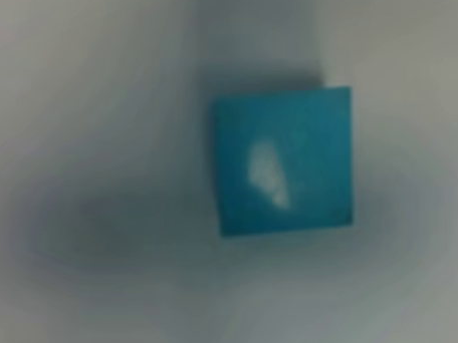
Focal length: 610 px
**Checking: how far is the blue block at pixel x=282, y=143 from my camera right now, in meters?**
0.190 m.

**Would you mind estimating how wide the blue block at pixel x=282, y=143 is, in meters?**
0.043 m.

